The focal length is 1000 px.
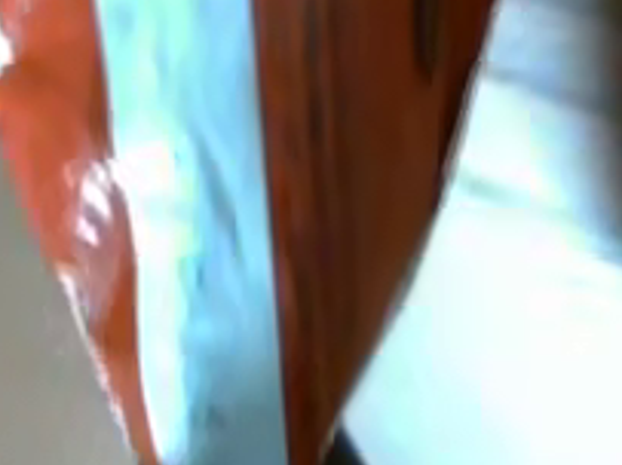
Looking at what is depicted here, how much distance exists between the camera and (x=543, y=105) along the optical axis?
0.488 feet

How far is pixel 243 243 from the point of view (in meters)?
0.060

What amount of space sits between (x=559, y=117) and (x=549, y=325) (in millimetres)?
37

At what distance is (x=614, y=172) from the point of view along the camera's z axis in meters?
0.149

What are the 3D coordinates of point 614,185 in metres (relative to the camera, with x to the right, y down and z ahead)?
(0.044, -0.007, 0.150)

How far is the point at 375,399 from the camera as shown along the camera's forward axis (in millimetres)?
192

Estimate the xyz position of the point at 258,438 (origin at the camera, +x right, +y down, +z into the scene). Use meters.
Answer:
(-0.003, 0.012, 0.063)

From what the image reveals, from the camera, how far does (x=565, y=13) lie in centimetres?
14.1

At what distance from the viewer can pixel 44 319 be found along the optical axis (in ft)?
0.740

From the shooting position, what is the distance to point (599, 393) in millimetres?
170

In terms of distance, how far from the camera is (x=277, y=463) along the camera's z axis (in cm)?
6.3

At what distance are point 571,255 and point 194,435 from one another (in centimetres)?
10.8

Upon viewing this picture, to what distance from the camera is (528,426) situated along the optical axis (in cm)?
17.9

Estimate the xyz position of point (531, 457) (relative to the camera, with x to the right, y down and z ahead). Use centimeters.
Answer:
(3.8, 3.9, 18.2)
